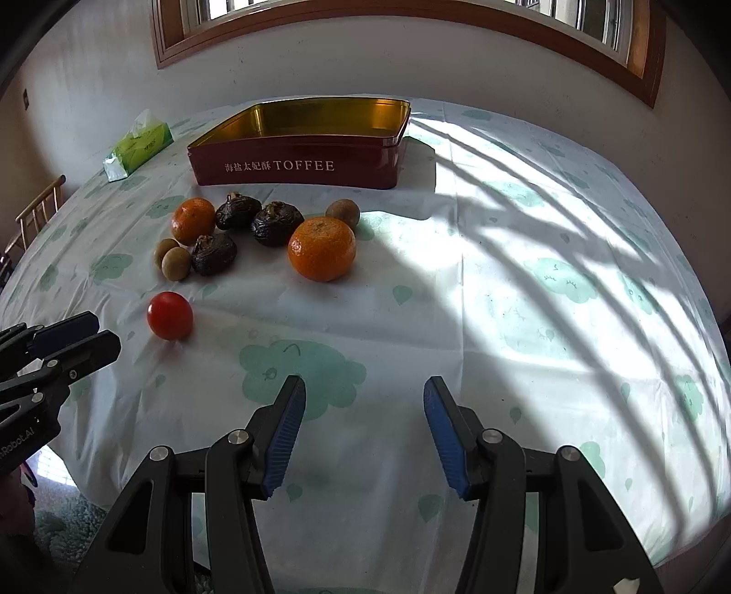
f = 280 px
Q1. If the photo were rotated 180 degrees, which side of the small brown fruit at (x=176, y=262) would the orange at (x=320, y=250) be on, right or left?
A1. left

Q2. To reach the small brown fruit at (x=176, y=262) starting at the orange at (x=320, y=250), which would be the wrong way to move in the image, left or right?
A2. right

